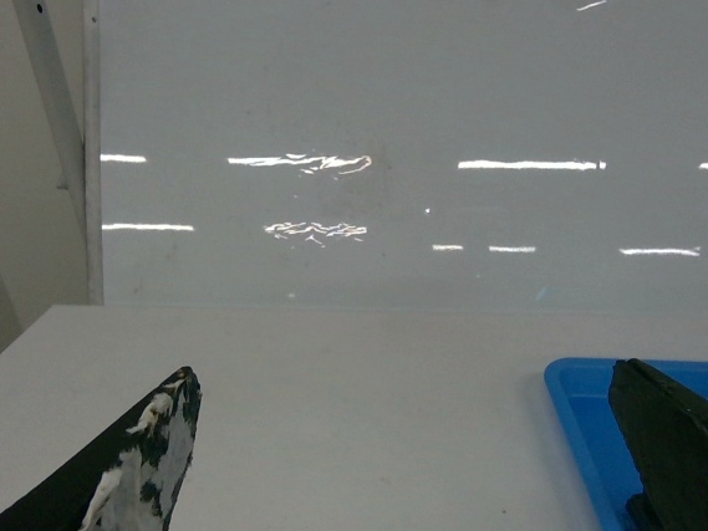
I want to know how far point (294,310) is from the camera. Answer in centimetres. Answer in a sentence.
I'd say 65.3 cm.
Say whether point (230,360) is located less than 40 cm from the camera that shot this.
Nope.
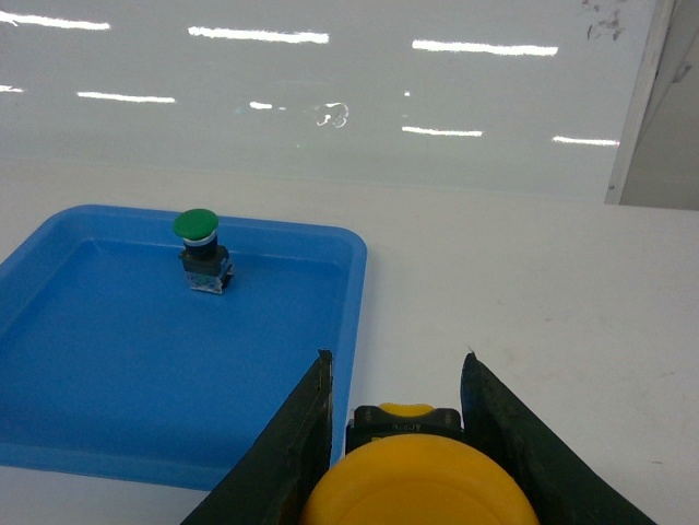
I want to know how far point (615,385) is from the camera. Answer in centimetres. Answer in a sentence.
I'd say 37.2 cm.
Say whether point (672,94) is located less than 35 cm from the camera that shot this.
Nope.
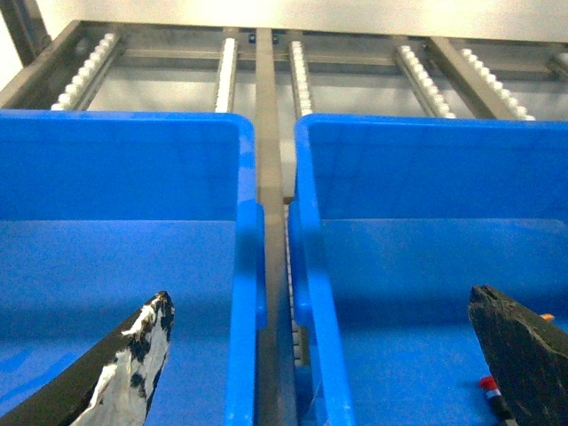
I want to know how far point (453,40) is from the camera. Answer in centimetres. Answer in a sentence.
I'd say 100.3 cm.
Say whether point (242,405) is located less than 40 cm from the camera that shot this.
Yep.
